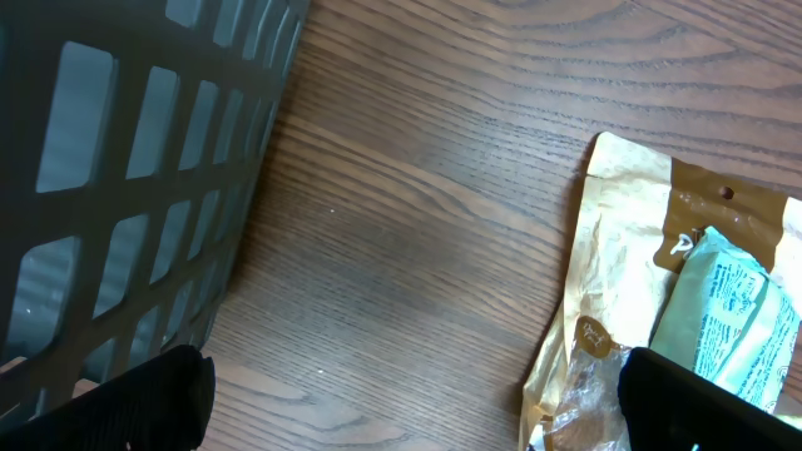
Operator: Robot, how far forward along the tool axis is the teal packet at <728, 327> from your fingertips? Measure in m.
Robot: 0.082 m.
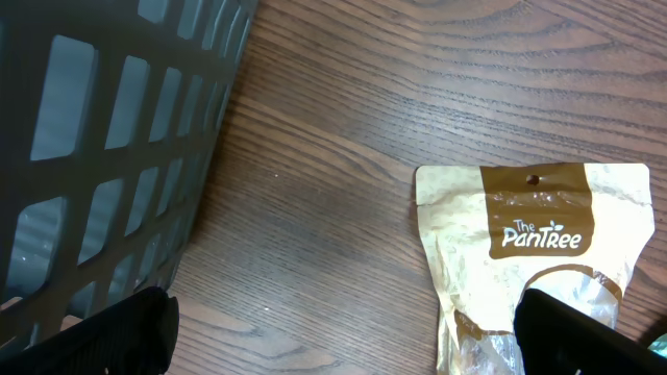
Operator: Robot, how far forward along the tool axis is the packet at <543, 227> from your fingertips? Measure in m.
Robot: 0.113 m.
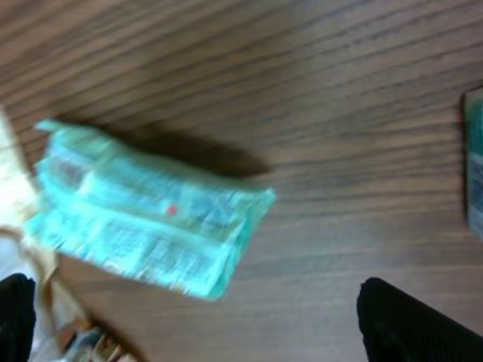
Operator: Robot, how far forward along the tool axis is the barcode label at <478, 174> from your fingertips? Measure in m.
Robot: 0.076 m.
